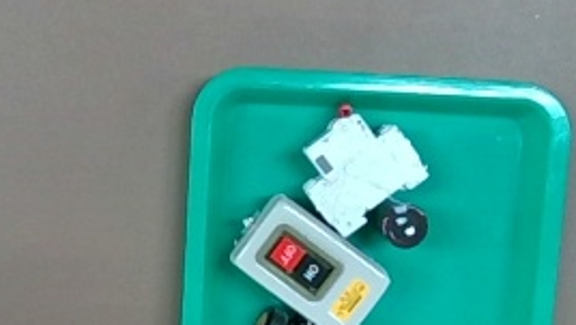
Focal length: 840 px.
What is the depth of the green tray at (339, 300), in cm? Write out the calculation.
True size ≈ 26.2 cm
Endpoints: (186, 291), (551, 313)
Apparent size = √((551 - 186)² + (313 - 291)²) = 366 px
Depth = focal length × true size / apparent size = 840 × 26.2 / 366 = 60.1 cm
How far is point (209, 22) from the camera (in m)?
0.60
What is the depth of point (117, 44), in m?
0.60
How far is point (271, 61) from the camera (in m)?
0.60
